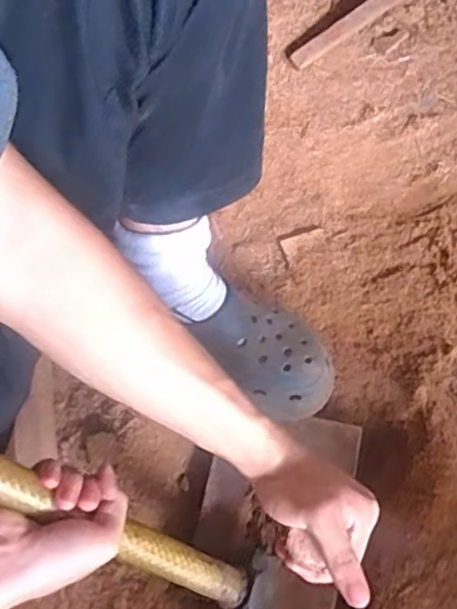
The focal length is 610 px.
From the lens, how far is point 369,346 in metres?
0.651

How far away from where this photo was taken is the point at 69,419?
0.660m

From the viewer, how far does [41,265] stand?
1.107 ft

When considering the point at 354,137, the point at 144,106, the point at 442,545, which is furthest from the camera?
the point at 354,137

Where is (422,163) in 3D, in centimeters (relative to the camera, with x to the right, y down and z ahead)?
(23.5, -17.0, 71.6)

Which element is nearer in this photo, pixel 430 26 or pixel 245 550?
pixel 245 550

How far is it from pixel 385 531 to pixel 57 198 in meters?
0.436

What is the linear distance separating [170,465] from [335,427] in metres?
0.166

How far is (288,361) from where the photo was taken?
0.579m

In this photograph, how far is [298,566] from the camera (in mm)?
420

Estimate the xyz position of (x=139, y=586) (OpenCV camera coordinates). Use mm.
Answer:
(-81, 262, 599)

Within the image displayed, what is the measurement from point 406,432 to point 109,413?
0.984 feet

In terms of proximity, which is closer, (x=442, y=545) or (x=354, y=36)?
(x=442, y=545)

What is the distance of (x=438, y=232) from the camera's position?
0.684 meters

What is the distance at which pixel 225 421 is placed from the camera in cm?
40.2

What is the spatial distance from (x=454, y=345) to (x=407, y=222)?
0.509 ft

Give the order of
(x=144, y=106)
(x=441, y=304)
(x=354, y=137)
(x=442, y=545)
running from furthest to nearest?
(x=354, y=137) → (x=441, y=304) → (x=442, y=545) → (x=144, y=106)

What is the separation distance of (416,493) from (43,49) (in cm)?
49.5

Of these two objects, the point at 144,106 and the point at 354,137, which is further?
the point at 354,137

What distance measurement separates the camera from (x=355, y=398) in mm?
638

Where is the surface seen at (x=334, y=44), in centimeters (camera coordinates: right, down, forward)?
(13.4, -32.9, 74.6)

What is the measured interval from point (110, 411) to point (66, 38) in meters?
0.404

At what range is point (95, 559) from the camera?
411mm
